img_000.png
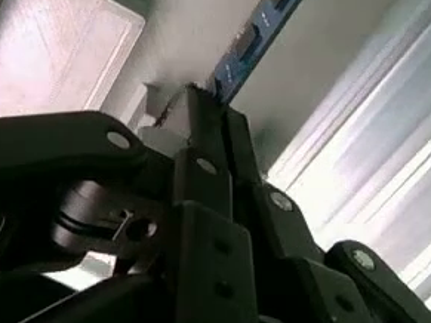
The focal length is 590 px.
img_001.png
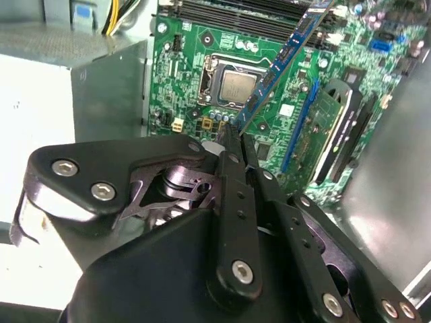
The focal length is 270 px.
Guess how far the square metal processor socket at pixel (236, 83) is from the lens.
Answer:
That's 26.4 centimeters.
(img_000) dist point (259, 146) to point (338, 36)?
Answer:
5.1 centimeters
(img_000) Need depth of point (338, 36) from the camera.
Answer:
Approximately 21.3 centimeters.
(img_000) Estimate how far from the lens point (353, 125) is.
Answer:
Roughly 23.6 centimeters.
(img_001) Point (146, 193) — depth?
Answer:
10.9 centimeters, roughly.
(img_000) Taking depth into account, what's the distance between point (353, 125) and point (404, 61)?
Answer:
Roughly 3.0 centimeters in a straight line.
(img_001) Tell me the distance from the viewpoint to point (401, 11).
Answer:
Looks like 22.8 centimeters.
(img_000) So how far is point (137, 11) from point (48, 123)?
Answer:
Straight line: 9.9 centimeters.
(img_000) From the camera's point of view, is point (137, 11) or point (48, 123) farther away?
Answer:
I'd go with point (137, 11).
